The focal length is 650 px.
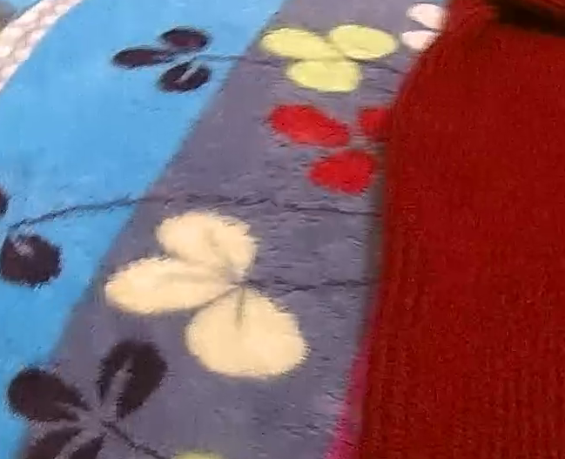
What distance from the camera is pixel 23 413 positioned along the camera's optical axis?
20.5cm

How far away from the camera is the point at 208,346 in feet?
0.729

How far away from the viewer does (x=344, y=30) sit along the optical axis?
1.137ft

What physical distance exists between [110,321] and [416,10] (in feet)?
0.854

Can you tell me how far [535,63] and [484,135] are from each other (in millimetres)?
82

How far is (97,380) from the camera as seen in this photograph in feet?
0.697

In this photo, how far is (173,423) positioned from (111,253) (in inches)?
2.86

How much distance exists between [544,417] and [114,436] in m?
0.144

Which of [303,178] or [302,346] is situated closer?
[302,346]

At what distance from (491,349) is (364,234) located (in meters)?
0.070

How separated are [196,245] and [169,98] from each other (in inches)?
3.46

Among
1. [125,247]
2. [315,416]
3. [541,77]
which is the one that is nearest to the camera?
[315,416]

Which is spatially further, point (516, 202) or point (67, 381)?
point (516, 202)

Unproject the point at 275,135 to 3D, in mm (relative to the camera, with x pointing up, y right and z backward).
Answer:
(42, -4, -288)

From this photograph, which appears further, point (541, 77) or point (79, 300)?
point (541, 77)

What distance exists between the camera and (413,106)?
285mm

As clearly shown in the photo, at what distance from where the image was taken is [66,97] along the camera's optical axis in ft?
0.981

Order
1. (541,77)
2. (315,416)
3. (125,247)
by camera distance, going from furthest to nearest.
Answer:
(541,77)
(125,247)
(315,416)

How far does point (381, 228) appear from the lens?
246mm

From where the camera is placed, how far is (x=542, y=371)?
209 millimetres

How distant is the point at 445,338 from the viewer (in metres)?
0.215

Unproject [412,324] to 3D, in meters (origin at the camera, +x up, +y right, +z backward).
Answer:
(-0.032, 0.044, -0.217)

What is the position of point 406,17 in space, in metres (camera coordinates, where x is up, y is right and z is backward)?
(0.127, 0.067, -0.366)
